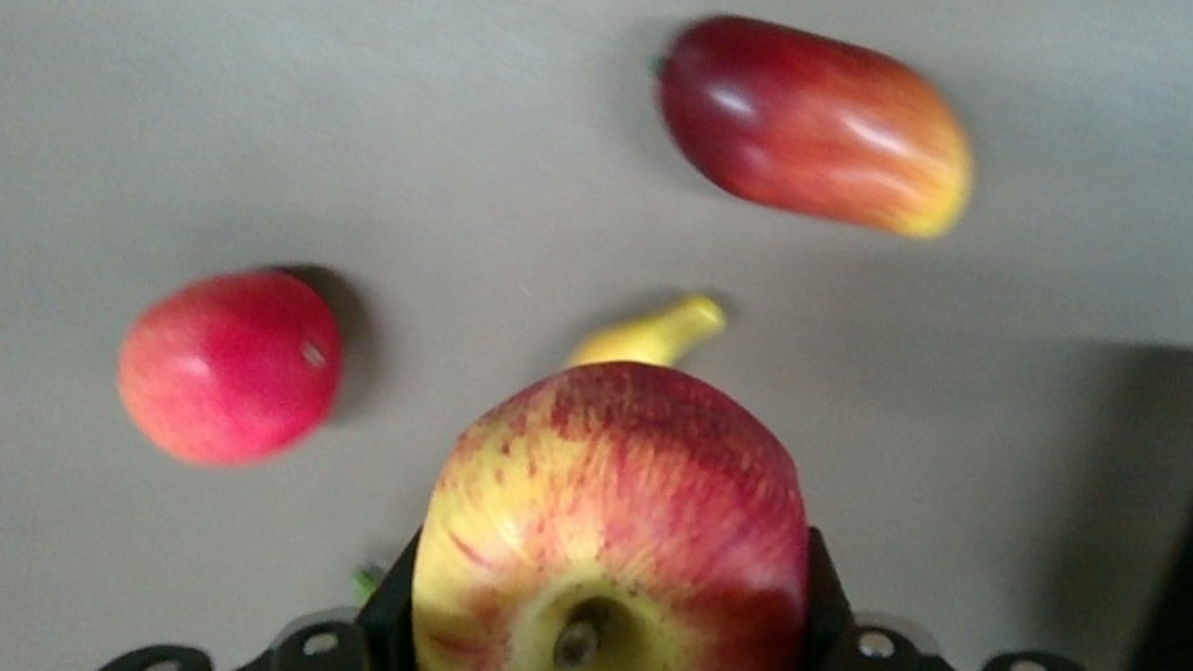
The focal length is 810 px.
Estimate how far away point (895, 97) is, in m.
0.278
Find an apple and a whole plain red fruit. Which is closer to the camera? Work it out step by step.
Apple: at (609, 582), depth: about 11.6 cm
Whole plain red fruit: at (232, 362), depth: about 29.4 cm
Comparison: 11.6 < 29.4
Closer: apple
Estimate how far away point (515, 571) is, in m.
0.115
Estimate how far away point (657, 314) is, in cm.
33.2
